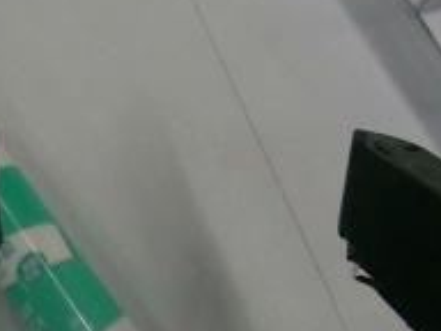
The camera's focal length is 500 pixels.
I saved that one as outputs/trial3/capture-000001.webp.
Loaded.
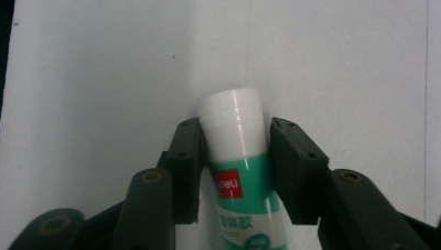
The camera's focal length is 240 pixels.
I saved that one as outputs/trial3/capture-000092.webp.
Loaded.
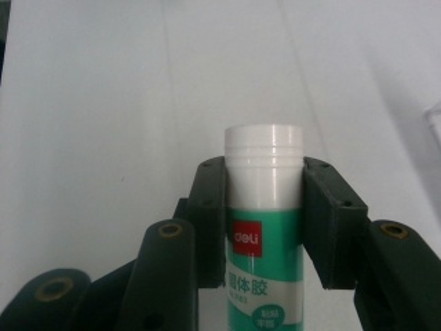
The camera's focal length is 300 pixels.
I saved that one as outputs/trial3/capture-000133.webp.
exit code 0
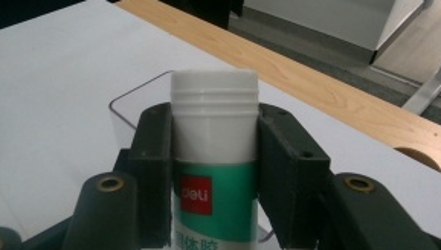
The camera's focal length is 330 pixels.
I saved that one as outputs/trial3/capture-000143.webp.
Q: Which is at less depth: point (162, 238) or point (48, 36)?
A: Point (162, 238)
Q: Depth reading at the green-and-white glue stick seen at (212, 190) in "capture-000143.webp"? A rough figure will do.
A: 4 inches
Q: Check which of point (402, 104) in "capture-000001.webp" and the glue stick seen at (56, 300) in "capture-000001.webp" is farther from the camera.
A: Point (402, 104) in "capture-000001.webp"
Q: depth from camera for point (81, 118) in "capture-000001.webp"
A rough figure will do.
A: 7 inches
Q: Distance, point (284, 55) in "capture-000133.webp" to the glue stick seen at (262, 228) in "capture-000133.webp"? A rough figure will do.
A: 7 inches
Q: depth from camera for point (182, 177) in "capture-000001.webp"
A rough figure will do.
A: 7 inches
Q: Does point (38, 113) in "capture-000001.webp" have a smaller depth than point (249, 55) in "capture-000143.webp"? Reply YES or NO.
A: YES
